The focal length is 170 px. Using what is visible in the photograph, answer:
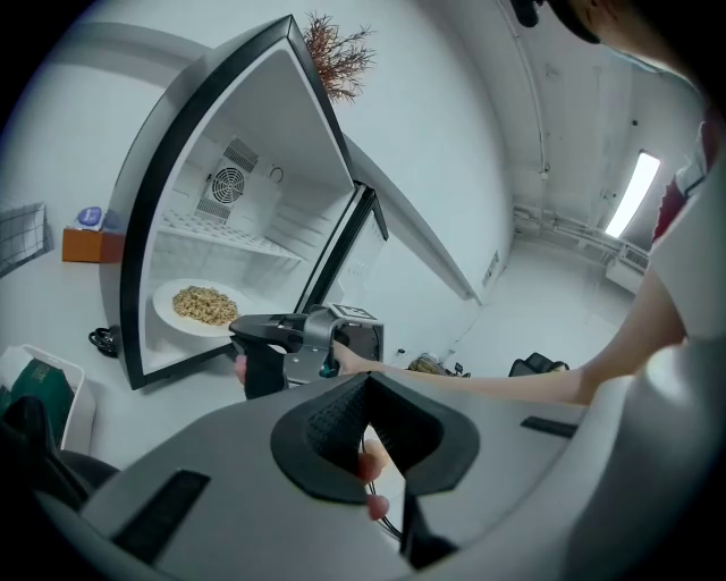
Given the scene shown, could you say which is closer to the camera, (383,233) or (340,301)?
(340,301)

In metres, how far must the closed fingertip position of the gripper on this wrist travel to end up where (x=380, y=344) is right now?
0.114

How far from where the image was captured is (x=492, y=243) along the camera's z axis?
1.949 m

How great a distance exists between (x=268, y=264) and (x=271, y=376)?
39.9 centimetres

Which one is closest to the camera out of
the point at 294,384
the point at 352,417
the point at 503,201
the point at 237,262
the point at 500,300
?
the point at 352,417

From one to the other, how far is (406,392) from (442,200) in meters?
1.271

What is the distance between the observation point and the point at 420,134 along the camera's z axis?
2.401 feet

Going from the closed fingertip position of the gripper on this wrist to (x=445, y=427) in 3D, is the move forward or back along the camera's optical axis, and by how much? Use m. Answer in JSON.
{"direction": "back", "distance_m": 0.060}

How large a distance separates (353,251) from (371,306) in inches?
31.37

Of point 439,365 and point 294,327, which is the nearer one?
point 294,327

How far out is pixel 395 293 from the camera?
1.396m

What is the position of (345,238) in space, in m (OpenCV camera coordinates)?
(-0.054, -0.137, 0.463)

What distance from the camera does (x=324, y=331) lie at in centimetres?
16.2

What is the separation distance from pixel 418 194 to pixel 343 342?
3.218ft

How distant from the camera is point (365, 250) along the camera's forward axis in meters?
0.655

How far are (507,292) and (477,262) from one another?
1.532m

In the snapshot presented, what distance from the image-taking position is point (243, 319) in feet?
0.610

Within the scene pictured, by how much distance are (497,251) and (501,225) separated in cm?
41.7

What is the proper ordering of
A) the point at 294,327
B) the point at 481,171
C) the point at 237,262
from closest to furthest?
1. the point at 294,327
2. the point at 237,262
3. the point at 481,171

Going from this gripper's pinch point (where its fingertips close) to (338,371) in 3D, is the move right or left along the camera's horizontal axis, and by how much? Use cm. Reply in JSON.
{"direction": "left", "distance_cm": 3.4}

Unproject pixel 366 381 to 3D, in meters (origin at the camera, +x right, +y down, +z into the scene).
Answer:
(0.001, 0.058, 0.098)

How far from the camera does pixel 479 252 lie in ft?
5.756

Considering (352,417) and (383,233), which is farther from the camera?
(383,233)

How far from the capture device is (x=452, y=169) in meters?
0.976

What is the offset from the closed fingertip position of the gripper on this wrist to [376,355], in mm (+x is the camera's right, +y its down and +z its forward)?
(8, 40, 117)

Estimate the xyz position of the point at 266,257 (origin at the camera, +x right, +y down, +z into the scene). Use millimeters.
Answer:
(-295, -93, 467)

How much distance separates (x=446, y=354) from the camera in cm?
289.1
